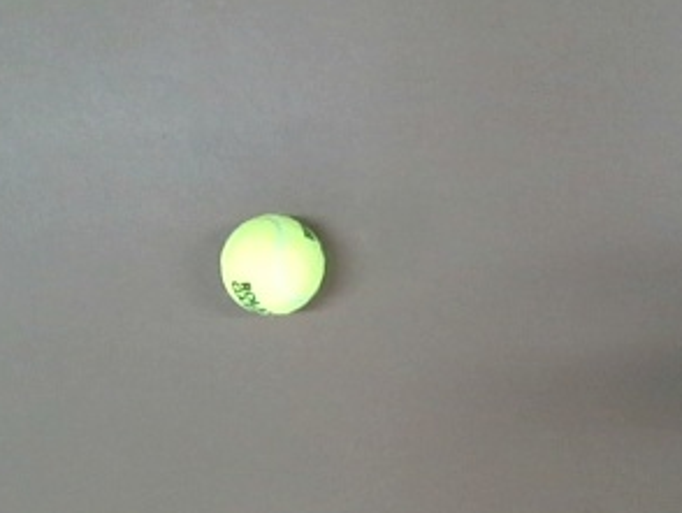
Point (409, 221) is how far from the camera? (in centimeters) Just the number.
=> 63.9
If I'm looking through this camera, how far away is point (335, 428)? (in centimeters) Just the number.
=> 65.9
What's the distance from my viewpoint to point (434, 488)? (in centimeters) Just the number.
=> 65.6
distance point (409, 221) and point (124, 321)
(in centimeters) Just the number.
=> 21.7
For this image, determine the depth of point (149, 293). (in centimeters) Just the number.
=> 66.3
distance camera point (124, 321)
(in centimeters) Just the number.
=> 66.7
